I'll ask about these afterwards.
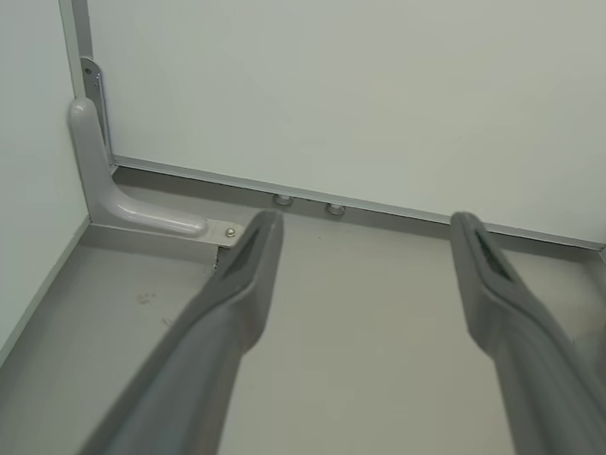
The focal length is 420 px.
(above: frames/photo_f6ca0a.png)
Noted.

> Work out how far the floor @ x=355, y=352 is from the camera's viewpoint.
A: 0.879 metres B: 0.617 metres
B: 0.617 metres
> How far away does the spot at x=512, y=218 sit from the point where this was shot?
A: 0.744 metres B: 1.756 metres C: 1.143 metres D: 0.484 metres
A: 0.744 metres
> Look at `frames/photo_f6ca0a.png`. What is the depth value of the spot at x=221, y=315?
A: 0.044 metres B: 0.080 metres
B: 0.080 metres
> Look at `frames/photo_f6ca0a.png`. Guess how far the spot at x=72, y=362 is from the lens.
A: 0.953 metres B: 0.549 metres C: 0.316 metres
B: 0.549 metres
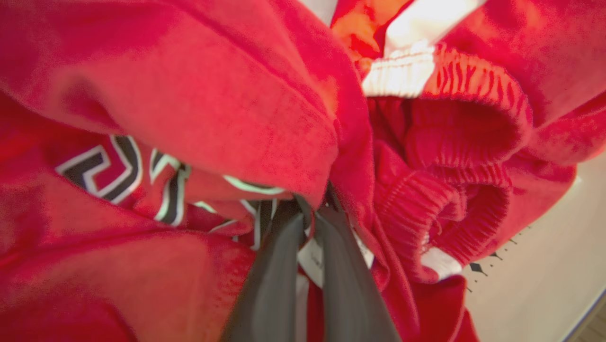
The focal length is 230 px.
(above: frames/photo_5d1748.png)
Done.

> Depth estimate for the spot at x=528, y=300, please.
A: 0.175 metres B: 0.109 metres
B: 0.109 metres
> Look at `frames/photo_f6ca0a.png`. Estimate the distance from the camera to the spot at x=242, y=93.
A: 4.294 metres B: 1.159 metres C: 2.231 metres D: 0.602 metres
D: 0.602 metres
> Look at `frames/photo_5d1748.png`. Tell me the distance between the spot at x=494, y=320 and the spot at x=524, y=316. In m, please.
0.013 metres.
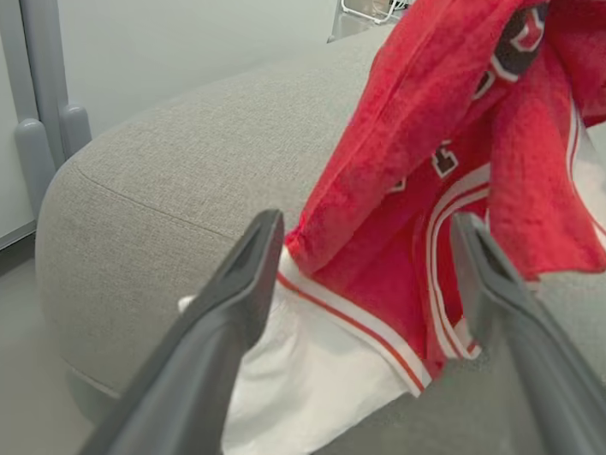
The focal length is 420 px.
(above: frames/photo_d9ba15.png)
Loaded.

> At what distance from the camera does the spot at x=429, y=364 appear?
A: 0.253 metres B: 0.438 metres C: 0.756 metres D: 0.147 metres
A: 0.253 metres
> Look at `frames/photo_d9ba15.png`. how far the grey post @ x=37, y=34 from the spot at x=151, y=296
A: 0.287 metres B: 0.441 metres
B: 0.441 metres
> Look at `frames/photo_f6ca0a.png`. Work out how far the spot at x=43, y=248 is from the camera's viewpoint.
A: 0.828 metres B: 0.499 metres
B: 0.499 metres
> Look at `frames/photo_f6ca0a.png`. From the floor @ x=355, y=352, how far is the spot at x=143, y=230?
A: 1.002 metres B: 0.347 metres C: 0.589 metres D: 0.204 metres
B: 0.347 metres
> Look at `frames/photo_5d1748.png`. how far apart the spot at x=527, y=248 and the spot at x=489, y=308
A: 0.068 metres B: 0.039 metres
B: 0.039 metres
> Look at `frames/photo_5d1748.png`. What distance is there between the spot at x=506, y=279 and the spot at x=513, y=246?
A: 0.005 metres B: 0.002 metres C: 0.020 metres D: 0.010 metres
C: 0.020 metres
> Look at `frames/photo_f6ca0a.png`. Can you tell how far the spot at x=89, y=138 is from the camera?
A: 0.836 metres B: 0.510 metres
B: 0.510 metres
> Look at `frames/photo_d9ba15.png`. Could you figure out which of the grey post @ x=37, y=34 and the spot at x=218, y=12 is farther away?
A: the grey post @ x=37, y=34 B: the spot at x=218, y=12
B: the spot at x=218, y=12
